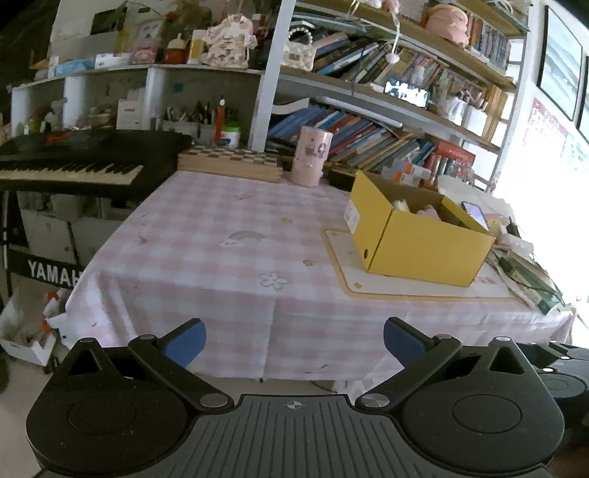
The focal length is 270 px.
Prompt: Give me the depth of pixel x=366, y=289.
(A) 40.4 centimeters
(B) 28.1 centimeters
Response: A

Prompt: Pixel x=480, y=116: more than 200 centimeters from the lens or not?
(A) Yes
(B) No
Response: B

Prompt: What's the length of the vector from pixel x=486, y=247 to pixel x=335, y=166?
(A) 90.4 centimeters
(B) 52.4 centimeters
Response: B

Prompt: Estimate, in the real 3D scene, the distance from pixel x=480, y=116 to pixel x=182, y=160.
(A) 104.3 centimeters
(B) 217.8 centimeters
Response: A

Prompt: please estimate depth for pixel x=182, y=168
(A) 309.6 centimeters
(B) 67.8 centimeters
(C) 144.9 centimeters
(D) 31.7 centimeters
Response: B

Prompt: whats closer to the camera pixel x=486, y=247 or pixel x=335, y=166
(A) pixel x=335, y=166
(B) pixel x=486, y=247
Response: B

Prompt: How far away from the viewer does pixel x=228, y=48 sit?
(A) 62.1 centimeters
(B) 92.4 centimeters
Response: A

